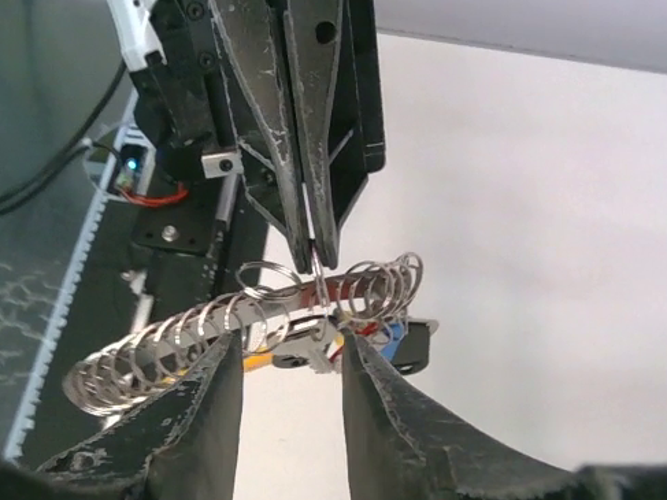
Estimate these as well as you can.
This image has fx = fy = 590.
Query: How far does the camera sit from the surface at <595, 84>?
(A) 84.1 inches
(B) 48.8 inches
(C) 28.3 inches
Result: (C) 28.3 inches
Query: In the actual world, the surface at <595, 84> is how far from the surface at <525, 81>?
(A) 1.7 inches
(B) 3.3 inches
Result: (B) 3.3 inches
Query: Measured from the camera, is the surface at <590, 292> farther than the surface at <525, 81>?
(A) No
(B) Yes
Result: (A) No
